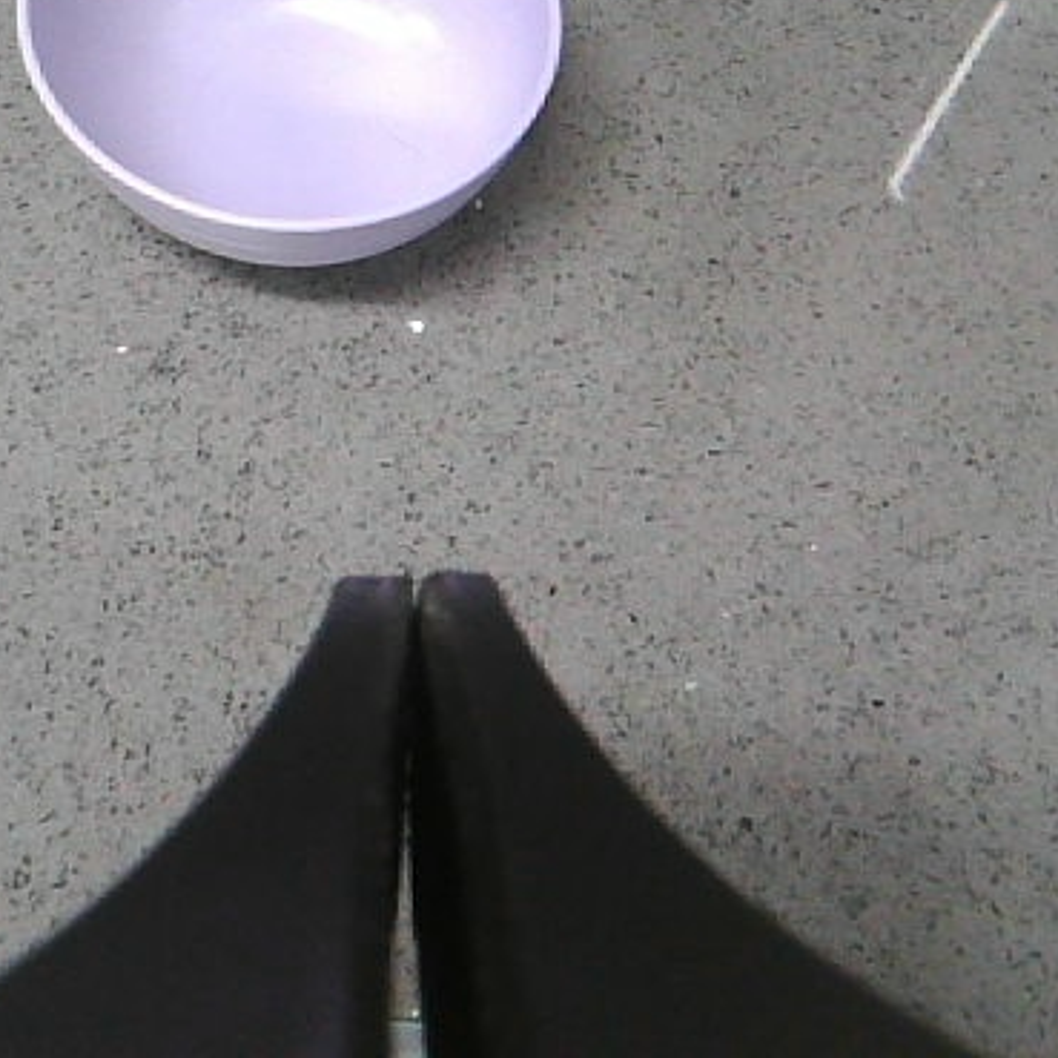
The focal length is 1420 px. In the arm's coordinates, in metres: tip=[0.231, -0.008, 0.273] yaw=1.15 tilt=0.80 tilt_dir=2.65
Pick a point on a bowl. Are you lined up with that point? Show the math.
Bowl: pixel (291, 12)
Spot straight below the gripper: (323, 857)
Gap right in the image ≈ -0.018 m
Gap up in the image ≈ 0.222 m
Image right, in the arm's axes = (cos(yaw), sin(yaw)) = (cos(1.15), sin(1.15)) = (0.408, 0.913)
Image up, in the arm's axes = (-sin(yaw), cos(yaw)) = (-0.913, 0.408)
Move = gap right × image right + gap up × image up = -0.018 × (0.408, 0.913) + 0.222 × (-0.913, 0.408) = (-0.210, 0.074) m
New position = tip + move = (0.231, -0.008) + (-0.210, 0.074) = (0.021, 0.066) m
Length of the move = √((-0.210)² + 0.074²) = 0.223 m
Lined up (within 0.02 m)? 0.223 ≥ 0.02, so no
